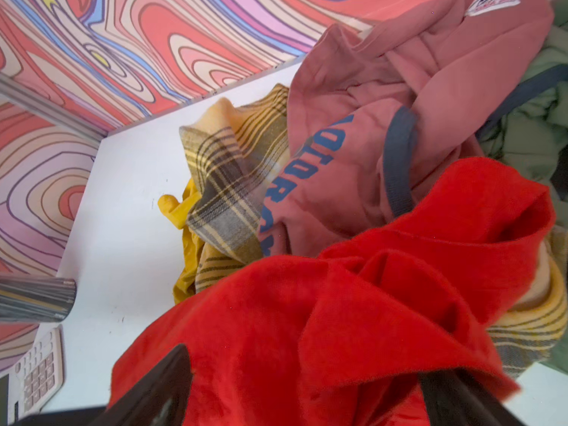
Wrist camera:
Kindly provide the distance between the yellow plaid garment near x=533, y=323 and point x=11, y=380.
roughly 0.824 meters

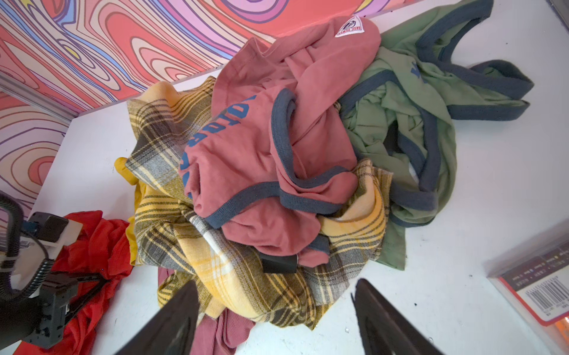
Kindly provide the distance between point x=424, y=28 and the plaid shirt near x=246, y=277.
roughly 0.345 meters

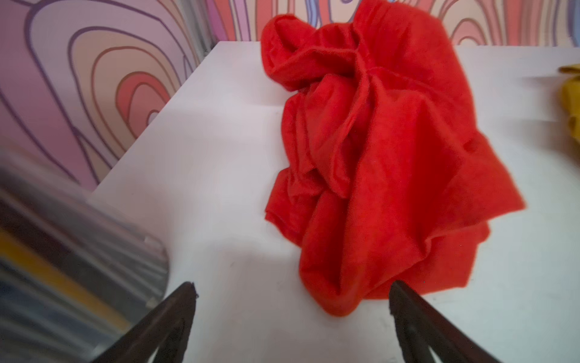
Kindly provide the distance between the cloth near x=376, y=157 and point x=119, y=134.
roughly 0.337 meters

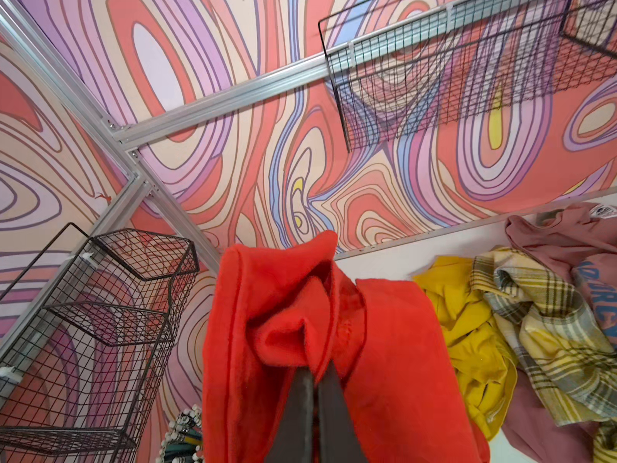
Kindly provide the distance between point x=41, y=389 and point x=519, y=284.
roughly 0.680 meters

